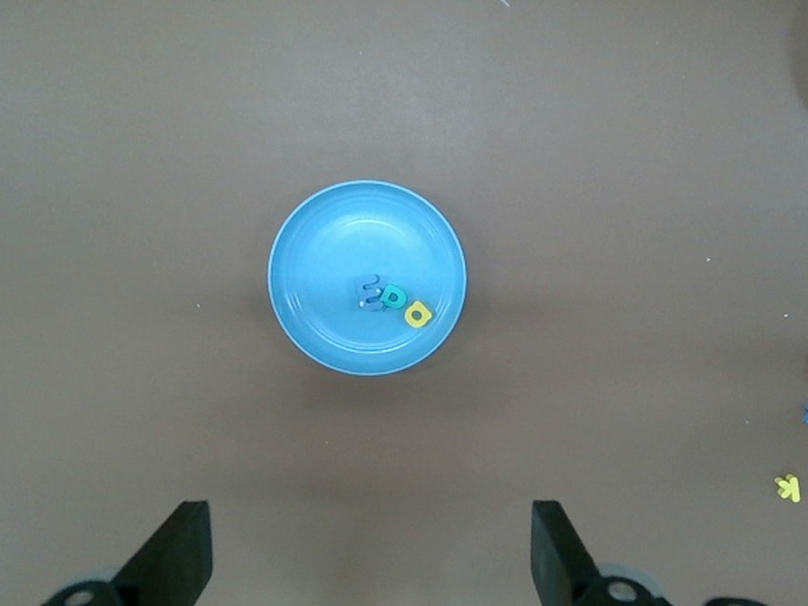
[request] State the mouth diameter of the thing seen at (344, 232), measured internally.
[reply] 18.5 centimeters
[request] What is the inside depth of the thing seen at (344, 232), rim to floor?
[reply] 1.7 centimeters
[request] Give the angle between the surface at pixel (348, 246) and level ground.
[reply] 1°
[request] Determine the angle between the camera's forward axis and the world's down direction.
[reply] 12°
